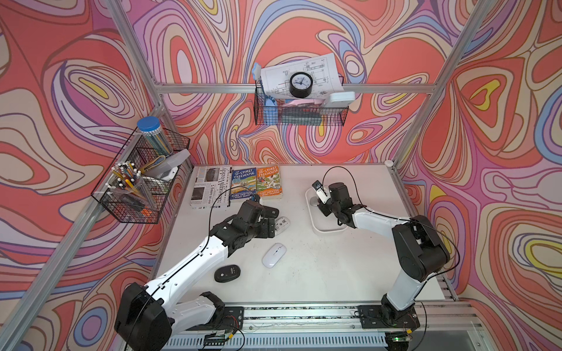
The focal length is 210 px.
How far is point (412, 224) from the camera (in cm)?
53.6
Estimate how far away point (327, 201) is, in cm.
85.4
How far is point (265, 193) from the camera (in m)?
1.068
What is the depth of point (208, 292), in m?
0.690
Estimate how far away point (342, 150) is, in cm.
120.2
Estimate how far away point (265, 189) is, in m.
1.085
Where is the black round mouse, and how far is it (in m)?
(226, 273), 0.822 m
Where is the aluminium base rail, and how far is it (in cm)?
(267, 326), 73.7 cm
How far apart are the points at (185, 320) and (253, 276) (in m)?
0.348
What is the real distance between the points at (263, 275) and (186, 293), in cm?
42.4
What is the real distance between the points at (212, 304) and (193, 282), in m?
0.220
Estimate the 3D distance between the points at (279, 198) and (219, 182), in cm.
31.8
